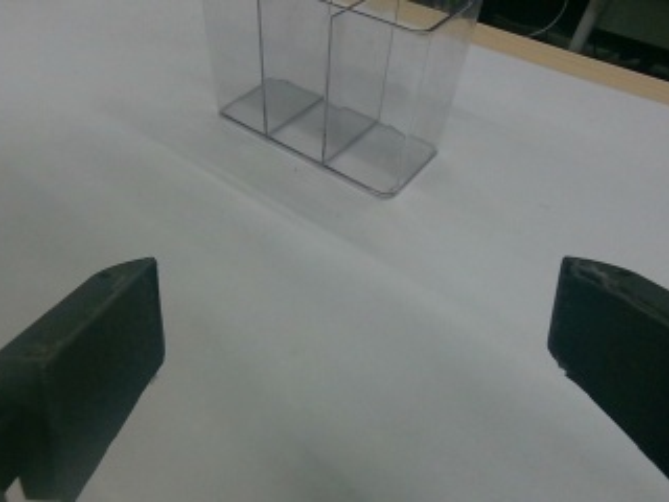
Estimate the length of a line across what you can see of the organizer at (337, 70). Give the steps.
True size: about 13.4 cm
Edges: (218, 98), (452, 98)
Size in the image = 452 - 218 = 234 px
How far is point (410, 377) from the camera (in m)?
0.17
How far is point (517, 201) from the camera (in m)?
0.23
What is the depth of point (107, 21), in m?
0.37
